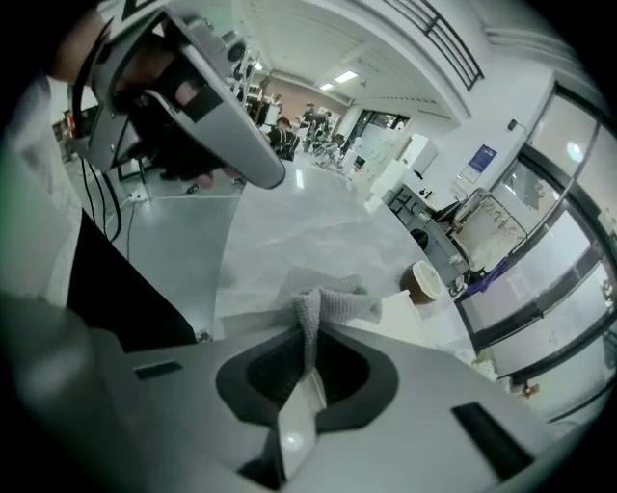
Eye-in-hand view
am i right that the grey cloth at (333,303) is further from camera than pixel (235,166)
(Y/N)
Y.
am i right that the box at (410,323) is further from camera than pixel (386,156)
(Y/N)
N.
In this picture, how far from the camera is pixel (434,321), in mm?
Somewhere near 277 millimetres.
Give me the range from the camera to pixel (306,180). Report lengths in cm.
I'd estimate 48.3 centimetres.
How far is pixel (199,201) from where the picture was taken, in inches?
46.0 inches from the camera.
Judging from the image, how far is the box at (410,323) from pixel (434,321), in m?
About 0.131 metres, straight-line.
